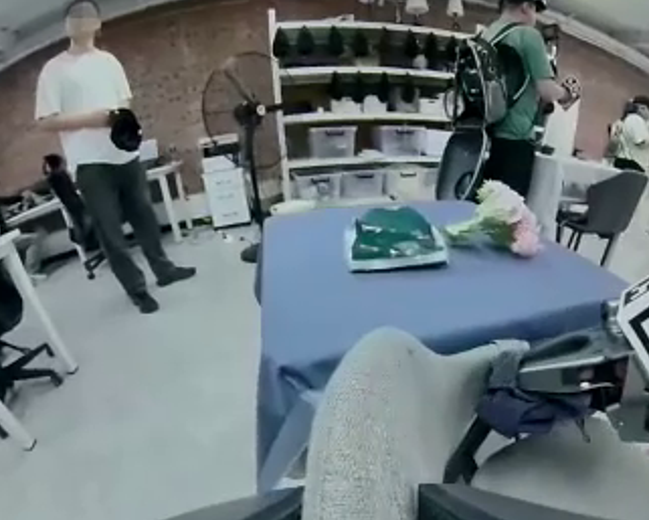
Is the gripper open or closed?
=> I can't tell whether the gripper is open or closed, because its jaws aren't clearly visible in this view.
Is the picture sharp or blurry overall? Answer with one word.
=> Blurry
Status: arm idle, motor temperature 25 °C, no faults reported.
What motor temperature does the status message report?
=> 25 °C
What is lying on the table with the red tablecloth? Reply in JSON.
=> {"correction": "The tablecloth is blue, not red.", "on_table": ["a green and white package", "a bunch of pale and pink flowers"]}
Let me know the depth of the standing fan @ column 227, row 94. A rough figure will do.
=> Roughly 3.2 meters.
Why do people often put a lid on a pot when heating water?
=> A lid keeps heat and steam in, so the water boils sooner and less energy is used.
